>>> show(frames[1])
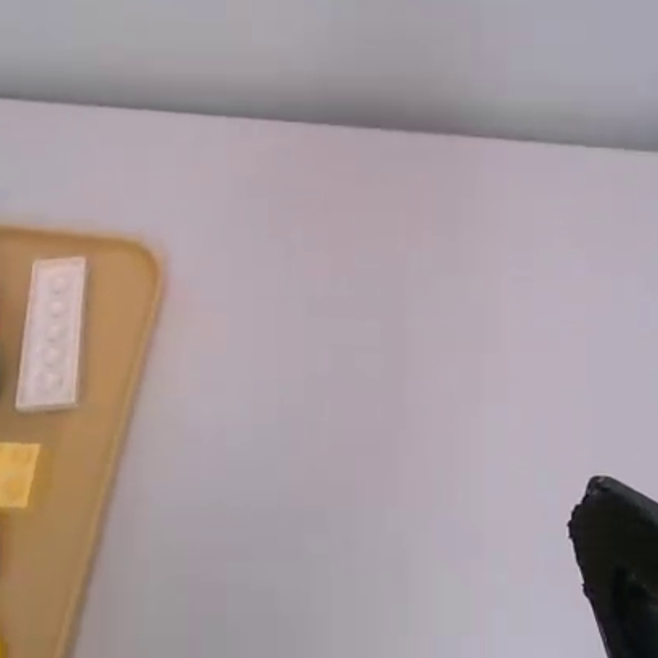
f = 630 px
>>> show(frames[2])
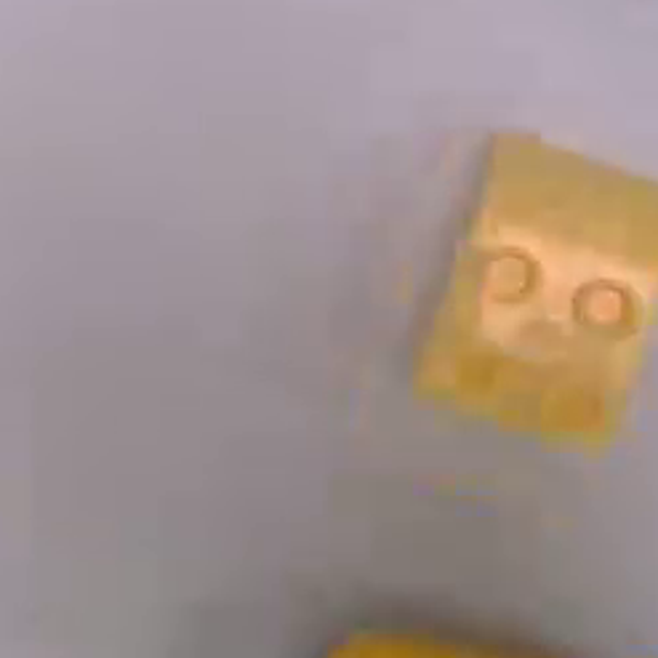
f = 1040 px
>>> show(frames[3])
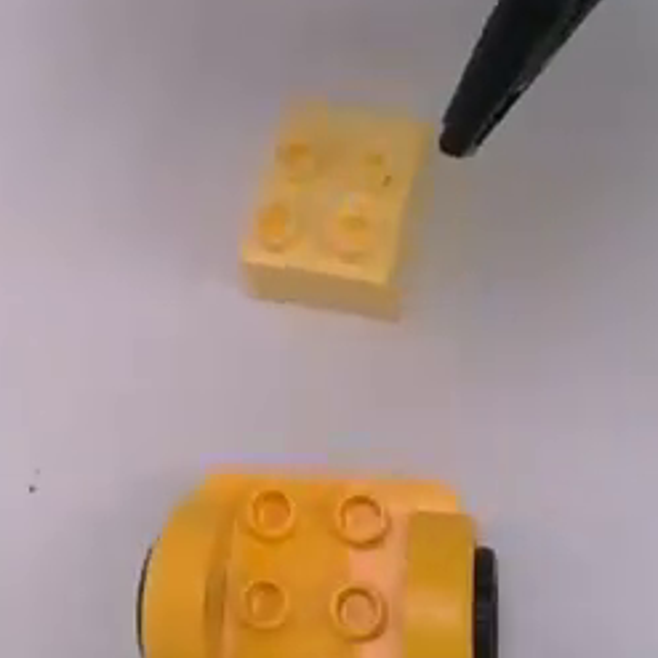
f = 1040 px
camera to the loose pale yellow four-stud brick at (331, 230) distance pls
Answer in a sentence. Along the camera's viewing axis, the loose pale yellow four-stud brick at (331, 230) is 21.0 centimetres out.
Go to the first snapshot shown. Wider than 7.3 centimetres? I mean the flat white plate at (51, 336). nope
